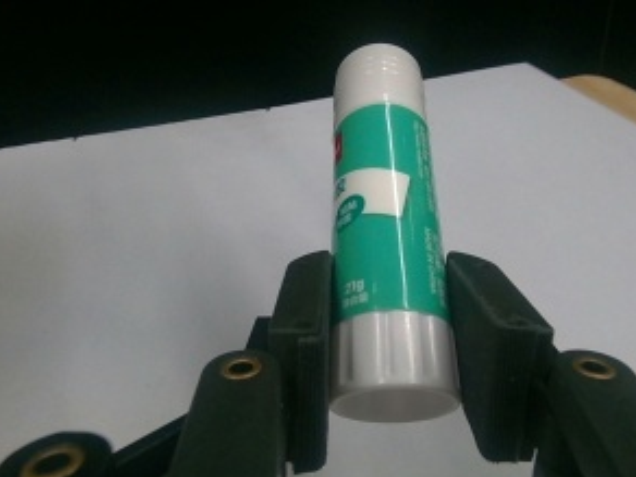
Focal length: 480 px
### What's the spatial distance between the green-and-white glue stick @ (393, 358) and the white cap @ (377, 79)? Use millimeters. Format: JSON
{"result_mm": 64}

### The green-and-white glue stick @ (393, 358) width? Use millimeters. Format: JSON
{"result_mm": 19}

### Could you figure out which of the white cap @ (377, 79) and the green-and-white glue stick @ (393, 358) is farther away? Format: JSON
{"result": "white cap"}

